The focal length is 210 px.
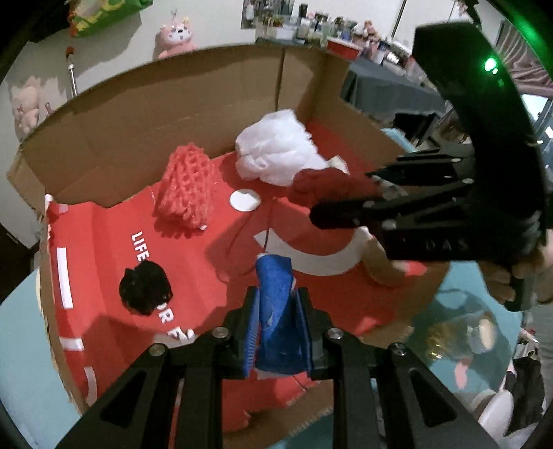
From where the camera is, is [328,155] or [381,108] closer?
[328,155]

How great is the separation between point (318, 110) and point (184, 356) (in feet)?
0.996

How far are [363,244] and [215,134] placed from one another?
19.9cm

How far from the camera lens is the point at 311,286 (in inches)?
7.00

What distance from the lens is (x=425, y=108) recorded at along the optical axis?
0.867 meters

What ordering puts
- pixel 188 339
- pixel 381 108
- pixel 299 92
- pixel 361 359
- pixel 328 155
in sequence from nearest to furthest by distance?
1. pixel 361 359
2. pixel 188 339
3. pixel 299 92
4. pixel 328 155
5. pixel 381 108

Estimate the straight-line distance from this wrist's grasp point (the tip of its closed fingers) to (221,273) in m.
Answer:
0.063

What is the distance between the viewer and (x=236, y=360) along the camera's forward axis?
0.223ft

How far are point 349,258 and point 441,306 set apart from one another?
13.8 centimetres

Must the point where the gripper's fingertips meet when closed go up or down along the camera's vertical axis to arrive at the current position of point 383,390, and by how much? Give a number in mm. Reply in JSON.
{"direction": "down", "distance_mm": 21}

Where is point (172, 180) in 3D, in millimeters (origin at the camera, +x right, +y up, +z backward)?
(-85, 49, -154)

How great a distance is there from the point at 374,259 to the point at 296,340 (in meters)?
0.124

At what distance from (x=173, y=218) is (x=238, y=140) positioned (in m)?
0.100

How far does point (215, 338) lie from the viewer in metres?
0.074

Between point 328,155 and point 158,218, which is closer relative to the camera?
point 158,218

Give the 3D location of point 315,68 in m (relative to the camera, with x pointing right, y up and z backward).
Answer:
(0.045, 0.206, -0.190)

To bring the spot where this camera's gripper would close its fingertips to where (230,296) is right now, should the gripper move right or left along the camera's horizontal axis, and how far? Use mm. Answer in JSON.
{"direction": "left", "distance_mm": 37}

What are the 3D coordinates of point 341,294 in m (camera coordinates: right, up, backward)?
(0.056, -0.048, -0.177)

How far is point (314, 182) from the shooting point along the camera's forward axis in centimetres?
14.5

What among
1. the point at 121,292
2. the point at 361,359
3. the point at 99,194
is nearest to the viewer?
the point at 361,359

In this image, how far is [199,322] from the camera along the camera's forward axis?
150 millimetres

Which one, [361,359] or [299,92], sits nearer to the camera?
[361,359]

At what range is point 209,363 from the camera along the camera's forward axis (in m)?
0.060

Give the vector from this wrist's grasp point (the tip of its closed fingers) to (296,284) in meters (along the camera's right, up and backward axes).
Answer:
(0.017, -0.003, -0.046)

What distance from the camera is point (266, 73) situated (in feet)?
0.567

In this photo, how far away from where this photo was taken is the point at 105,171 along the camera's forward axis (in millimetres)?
151

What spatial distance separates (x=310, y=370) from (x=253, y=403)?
0.319 feet
